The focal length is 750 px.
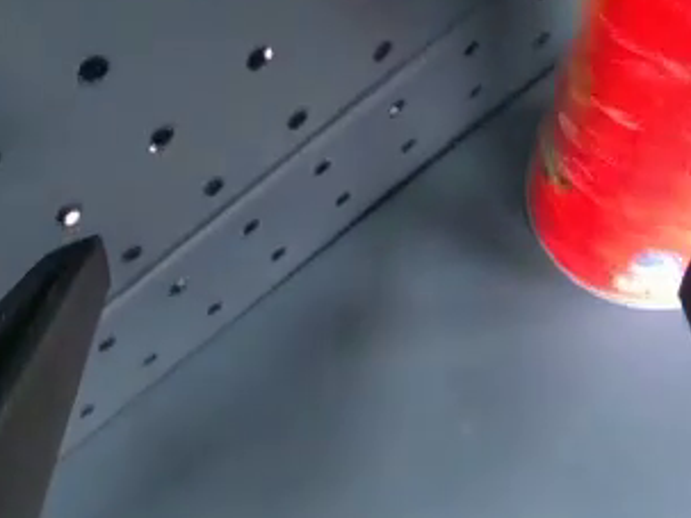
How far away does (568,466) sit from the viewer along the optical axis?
192 millimetres

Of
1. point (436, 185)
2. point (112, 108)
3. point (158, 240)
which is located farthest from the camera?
point (436, 185)

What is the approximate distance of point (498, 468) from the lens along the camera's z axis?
19.5 centimetres

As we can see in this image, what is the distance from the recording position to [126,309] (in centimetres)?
18.7

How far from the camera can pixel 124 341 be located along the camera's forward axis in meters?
0.20

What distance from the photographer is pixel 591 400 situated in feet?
0.65

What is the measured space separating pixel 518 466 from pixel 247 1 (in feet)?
0.43

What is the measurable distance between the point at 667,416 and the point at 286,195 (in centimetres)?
11.5

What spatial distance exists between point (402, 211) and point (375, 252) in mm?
15

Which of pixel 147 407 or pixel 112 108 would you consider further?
pixel 147 407

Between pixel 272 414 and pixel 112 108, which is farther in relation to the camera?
pixel 272 414

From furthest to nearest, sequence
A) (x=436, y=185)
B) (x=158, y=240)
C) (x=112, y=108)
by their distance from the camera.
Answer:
(x=436, y=185), (x=158, y=240), (x=112, y=108)

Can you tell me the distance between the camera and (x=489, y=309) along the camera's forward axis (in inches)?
8.32

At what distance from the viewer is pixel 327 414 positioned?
0.21 metres

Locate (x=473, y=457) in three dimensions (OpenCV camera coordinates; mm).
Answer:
(34, 53, 198)

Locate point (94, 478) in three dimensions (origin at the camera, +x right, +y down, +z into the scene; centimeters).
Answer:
(-7.5, 6.6, 21.8)

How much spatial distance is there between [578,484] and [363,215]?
9.8cm

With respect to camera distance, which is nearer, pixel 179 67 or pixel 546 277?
pixel 179 67

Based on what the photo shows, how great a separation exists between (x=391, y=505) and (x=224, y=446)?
0.05 meters

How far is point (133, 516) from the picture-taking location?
8.33 inches

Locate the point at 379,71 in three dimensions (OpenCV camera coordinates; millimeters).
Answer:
(8, -44, 180)

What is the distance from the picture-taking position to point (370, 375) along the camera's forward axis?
0.21 meters

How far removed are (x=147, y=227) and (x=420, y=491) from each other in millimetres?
99
